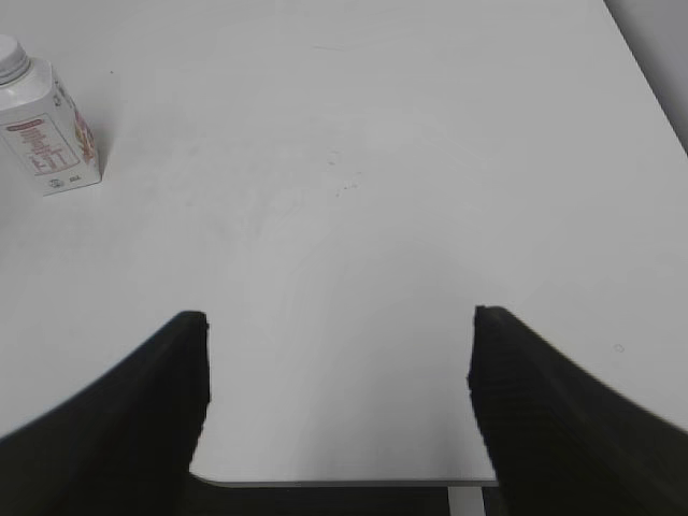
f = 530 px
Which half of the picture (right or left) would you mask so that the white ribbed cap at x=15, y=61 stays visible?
right

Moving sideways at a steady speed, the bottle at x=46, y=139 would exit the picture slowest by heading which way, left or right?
right

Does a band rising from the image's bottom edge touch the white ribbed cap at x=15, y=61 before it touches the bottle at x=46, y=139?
no

